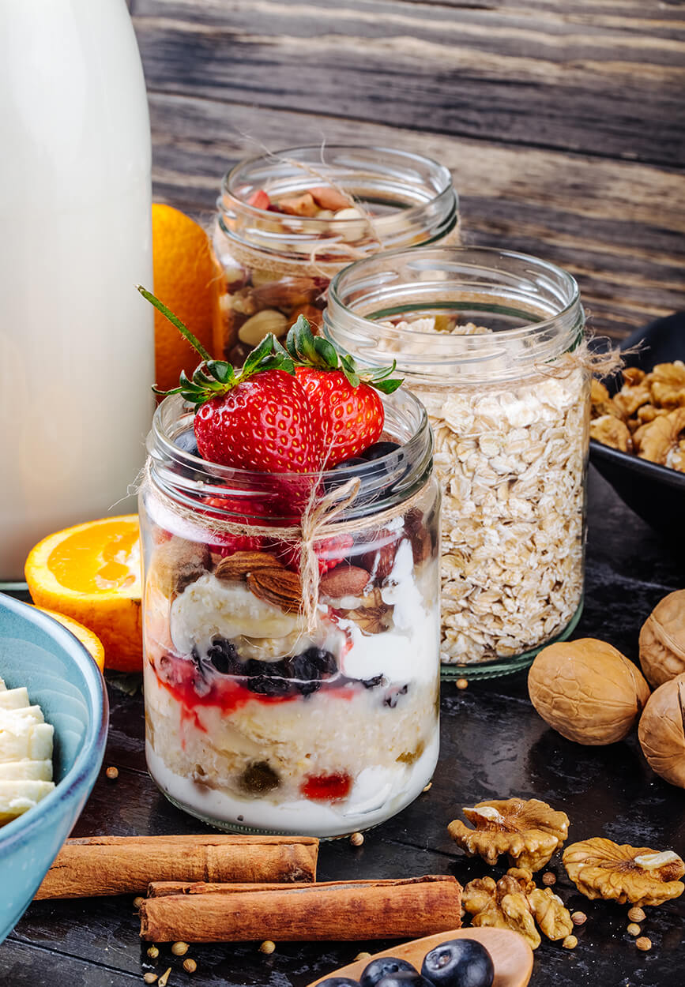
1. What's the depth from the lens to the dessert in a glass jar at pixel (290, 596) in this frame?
0.453 metres
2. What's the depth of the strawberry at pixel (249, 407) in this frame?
0.455 metres
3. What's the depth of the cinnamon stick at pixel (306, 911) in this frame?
0.451 metres
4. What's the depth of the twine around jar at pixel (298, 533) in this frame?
0.452 metres
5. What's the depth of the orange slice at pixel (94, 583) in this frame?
0.553 metres
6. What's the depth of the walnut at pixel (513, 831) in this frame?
0.479 metres
